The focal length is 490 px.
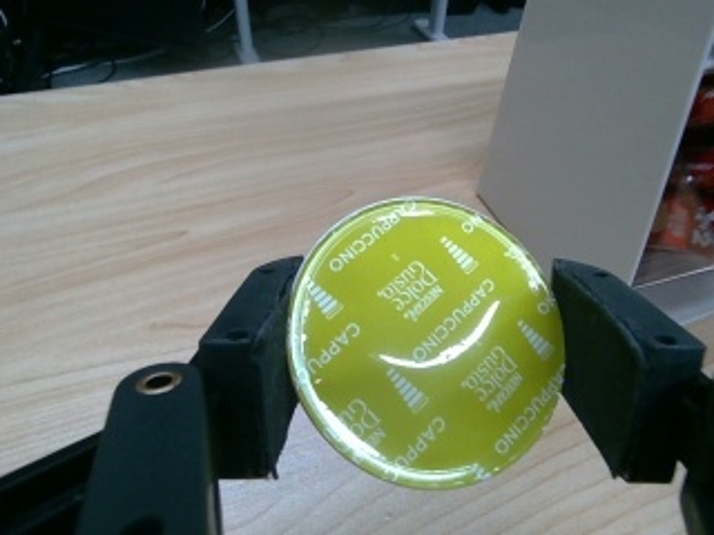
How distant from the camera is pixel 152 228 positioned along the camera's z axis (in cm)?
27.1

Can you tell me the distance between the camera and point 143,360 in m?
0.217

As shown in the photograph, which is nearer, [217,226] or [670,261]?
[670,261]

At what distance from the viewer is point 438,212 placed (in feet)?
0.267

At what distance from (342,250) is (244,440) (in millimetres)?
32

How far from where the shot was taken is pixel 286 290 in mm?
86

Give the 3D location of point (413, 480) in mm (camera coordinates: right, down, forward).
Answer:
(8, 32, 71)

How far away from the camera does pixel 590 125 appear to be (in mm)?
199

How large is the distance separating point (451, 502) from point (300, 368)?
0.138 meters

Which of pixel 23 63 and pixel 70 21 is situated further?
pixel 70 21

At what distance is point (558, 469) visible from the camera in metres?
0.190

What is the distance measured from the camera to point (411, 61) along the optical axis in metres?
0.415

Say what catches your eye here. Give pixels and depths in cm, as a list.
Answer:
- round coffee capsule (425, 342): 7.5 cm

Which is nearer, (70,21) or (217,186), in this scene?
(217,186)

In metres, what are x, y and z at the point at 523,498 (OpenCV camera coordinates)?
(0.064, 0.089, 0.182)

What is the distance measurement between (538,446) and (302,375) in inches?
6.27

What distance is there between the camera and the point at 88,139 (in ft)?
1.055

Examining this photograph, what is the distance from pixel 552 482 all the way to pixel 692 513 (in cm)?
13.8
